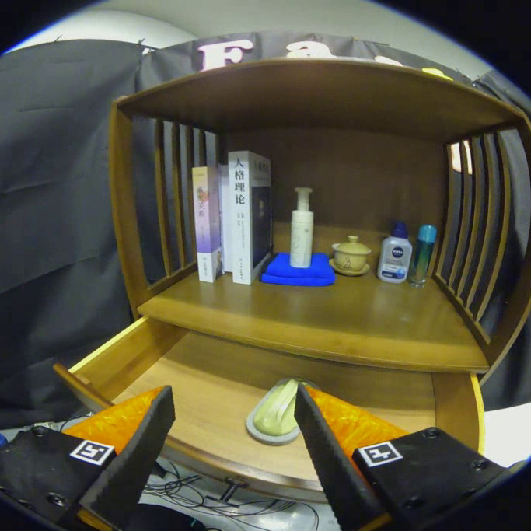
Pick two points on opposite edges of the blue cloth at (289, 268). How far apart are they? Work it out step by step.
Real span ≈ 12.0 cm
Edge pixels: (266, 268), (332, 270)
Span in the image = √((332 - 266)² + (270 - 268)²) = 66 px
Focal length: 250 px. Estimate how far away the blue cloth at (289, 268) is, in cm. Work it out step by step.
Depth = focal length × real span / span in the image = 250 × 12.0 / 66 = 45.5 cm
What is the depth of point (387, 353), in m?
0.251
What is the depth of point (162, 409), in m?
0.119
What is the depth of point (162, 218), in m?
0.397
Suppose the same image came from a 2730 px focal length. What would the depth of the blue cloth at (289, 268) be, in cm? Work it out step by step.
Depth = focal length × real span / span in the image = 2730 × 12.0 / 66 = 496.4 cm
